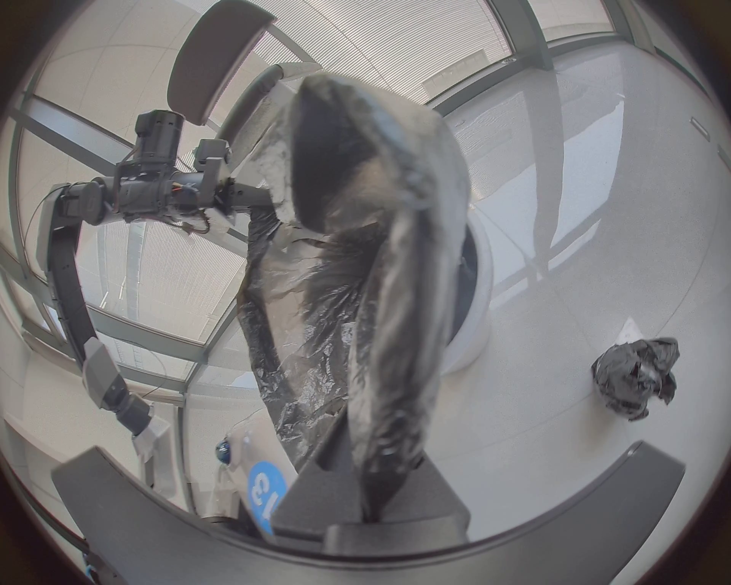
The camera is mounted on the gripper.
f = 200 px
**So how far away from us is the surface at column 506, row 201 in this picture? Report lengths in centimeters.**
Around 35.9 centimeters

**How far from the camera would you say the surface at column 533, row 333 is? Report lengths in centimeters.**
Around 26.5 centimeters

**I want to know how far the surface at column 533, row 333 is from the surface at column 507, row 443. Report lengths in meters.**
Around 0.191 meters

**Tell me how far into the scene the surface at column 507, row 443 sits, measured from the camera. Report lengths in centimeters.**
Around 23.4 centimeters

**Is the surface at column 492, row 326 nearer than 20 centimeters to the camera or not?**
No

